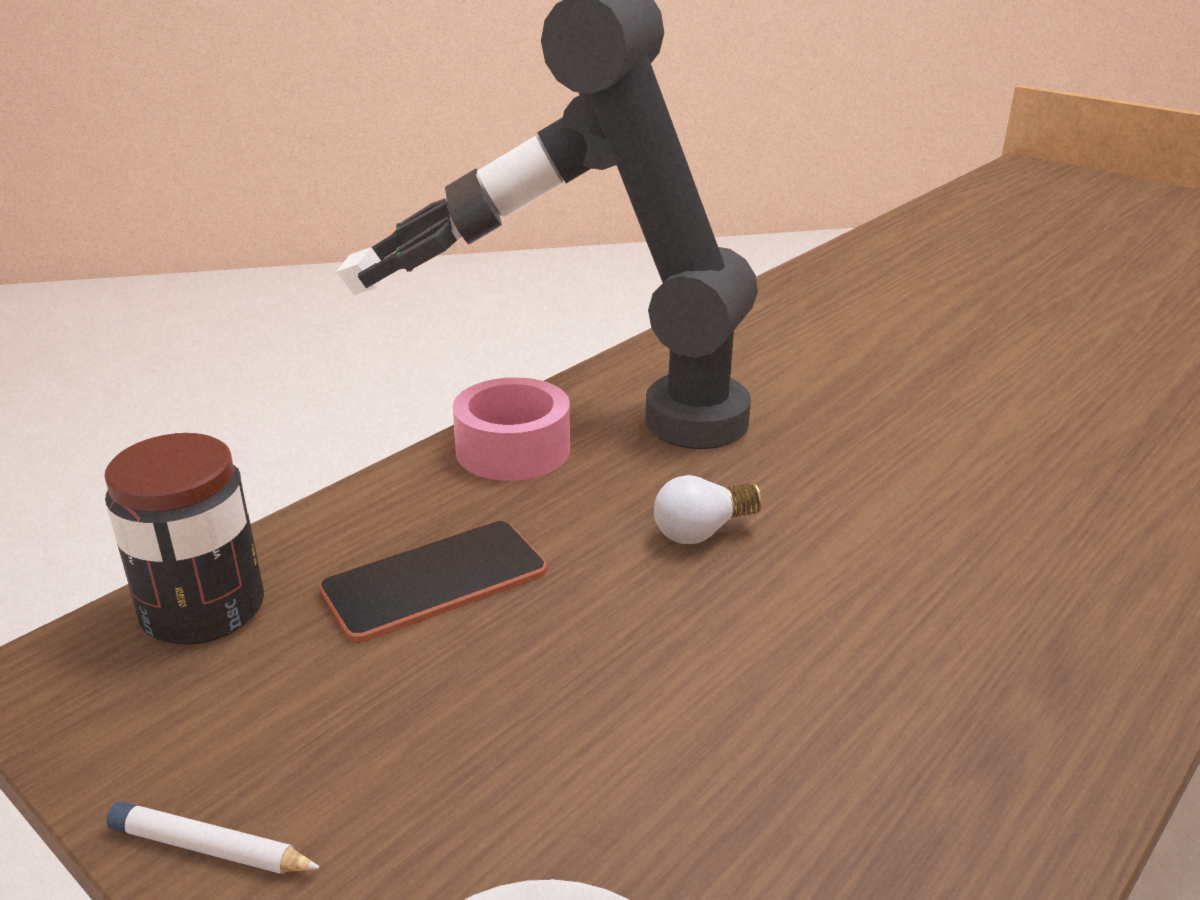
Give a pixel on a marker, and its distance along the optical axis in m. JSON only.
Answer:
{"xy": [207, 838], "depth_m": 0.592}

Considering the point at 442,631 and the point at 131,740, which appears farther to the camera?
the point at 442,631

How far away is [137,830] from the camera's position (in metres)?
0.601

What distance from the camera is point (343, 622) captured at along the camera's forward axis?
0.758 meters

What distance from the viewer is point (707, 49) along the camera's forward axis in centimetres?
304.6

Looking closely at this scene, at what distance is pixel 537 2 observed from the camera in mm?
2892

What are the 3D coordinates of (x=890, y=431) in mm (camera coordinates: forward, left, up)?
(1010, -274, 17)

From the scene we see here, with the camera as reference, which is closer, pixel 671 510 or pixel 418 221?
pixel 671 510

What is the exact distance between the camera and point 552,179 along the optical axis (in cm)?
106.1

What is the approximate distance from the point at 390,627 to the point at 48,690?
0.225 m

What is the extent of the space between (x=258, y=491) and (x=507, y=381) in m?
1.255

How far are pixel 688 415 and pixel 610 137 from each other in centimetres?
25.0

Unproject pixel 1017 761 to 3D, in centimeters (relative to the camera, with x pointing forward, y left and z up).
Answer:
(66.0, -25.7, -19.2)

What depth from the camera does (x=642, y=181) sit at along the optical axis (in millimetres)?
893

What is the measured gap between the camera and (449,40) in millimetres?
2897

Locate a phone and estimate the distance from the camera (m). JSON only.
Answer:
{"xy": [430, 580], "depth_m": 0.799}

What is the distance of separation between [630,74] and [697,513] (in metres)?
0.357

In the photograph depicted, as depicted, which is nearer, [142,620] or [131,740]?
[131,740]

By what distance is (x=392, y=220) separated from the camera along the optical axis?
122.64 inches
